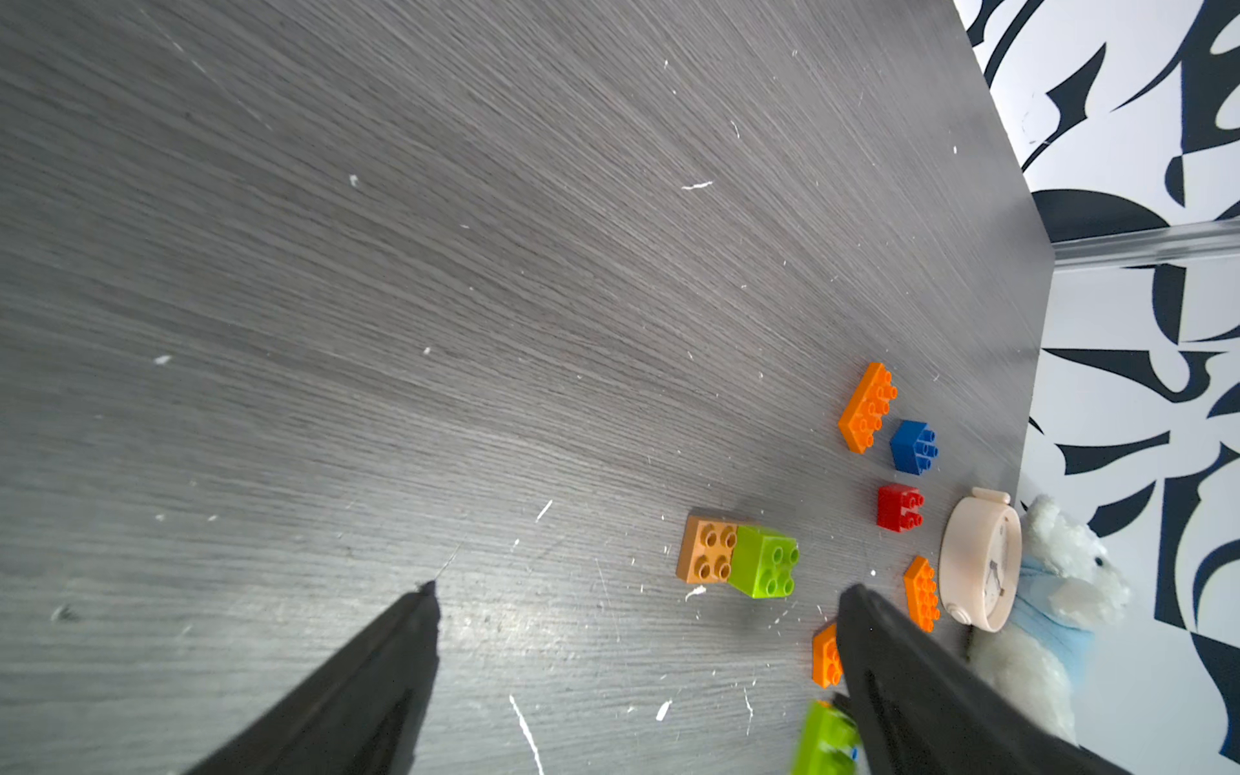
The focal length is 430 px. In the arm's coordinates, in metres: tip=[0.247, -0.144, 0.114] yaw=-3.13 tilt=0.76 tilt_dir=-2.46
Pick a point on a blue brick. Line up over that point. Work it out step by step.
Blue brick: at (914, 447)
Going straight down, the gripper lands at: (481, 500)
Offset right in the picture: about 0.355 m
Offset up in the picture: about -0.016 m (as if seen from straight overhead; perspective puts the point's pixel above the landing spot)
Picture right, in the arm's axes = (cos(yaw), sin(yaw)) = (cos(-3.13), sin(-3.13)) = (-1.000, -0.012)
Picture up, in the arm's axes = (-sin(yaw), cos(yaw)) = (0.012, -1.000)
Move = offset right * picture right + offset up * picture up = 0.355 * (-1.000, -0.012) + (-0.016) * (0.012, -1.000) = (-0.355, 0.012) m
Target = tip + move = (0.247, -0.144) + (-0.355, 0.012) = (-0.108, -0.132) m
Length of the move = sqrt((-0.355)^2 + 0.012^2) = 0.355 m
Lined up to begin with (within 0.02 m)? 0.355 >= 0.02, so no
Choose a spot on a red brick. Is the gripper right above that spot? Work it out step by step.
Red brick: at (900, 507)
Going straight down, the gripper lands at: (481, 500)
Offset right in the picture: about 0.333 m
Offset up in the picture: about -0.061 m
Picture right, in the arm's axes = (cos(yaw), sin(yaw)) = (cos(-3.13), sin(-3.13)) = (-1.000, -0.012)
Picture up, in the arm's axes = (-sin(yaw), cos(yaw)) = (0.012, -1.000)
Move = offset right * picture right + offset up * picture up = 0.333 * (-1.000, -0.012) + (-0.061) * (0.012, -1.000) = (-0.334, 0.057) m
Target = tip + move = (0.247, -0.144) + (-0.334, 0.057) = (-0.087, -0.087) m
Length of the move = sqrt((-0.334)^2 + 0.057^2) = 0.339 m
Lined up (within 0.02 m)? 0.339 >= 0.02, so no
